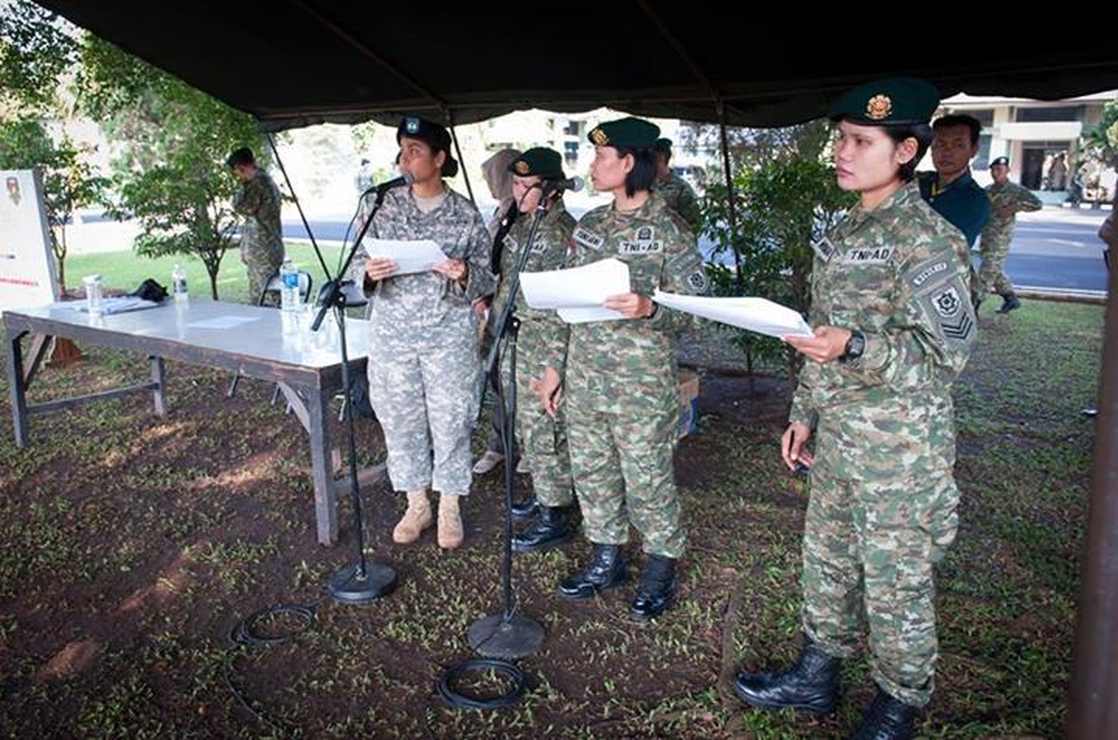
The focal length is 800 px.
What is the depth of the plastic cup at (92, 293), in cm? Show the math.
Edge pixels: (91, 274), (97, 318)
Physical size across the view ≈ 26.0 cm
Apparent size = √((97 − 91)² + (318 − 274)²) = 44 px
Distance from the camera = focal length × physical size / apparent size = 800 × 26.0 / 44 = 472.7 cm
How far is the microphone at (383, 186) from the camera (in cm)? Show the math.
Edge pixels: (364, 195), (406, 174)
Physical size across the view ≈ 18.4 cm
Apparent size = √((406 − 364)² + (195 − 174)²) = 47 px
Distance from the camera = focal length × physical size / apparent size = 800 × 18.4 / 47 = 313.2 cm
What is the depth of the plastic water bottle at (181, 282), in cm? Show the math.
Edge pixels: (178, 264), (181, 302)
Physical size across the view ≈ 24.3 cm
Apparent size = √((181 − 178)² + (302 − 264)²) = 38 px
Distance from the camera = focal length × physical size / apparent size = 800 × 24.3 / 38 = 511.6 cm
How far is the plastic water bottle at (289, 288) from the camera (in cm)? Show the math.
Edge pixels: (289, 259), (291, 311)
Physical size across the view ≈ 29.0 cm
Apparent size = √((291 − 289)² + (311 − 259)²) = 52 px
Distance from the camera = focal length × physical size / apparent size = 800 × 29.0 / 52 = 446.2 cm
